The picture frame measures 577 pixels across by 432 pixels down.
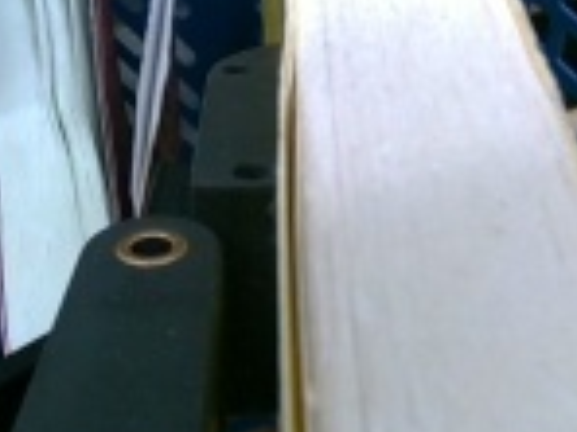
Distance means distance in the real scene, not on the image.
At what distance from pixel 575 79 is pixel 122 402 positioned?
22.3cm

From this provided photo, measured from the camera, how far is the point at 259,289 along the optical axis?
88 mm

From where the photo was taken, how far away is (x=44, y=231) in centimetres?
13.7

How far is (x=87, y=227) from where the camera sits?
5.41 inches

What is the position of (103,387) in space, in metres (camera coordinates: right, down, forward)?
(-0.013, 0.012, 0.062)

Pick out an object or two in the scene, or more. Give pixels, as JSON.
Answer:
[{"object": "yellow-covered paperback book", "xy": [442, 258]}]

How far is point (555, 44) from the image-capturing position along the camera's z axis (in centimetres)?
25.6

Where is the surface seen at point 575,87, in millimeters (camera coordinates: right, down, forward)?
(87, -39, 255)

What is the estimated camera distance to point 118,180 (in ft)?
0.498

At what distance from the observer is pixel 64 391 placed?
0.062m

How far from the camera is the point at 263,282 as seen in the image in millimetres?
88

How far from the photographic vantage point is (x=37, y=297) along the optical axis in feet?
0.405
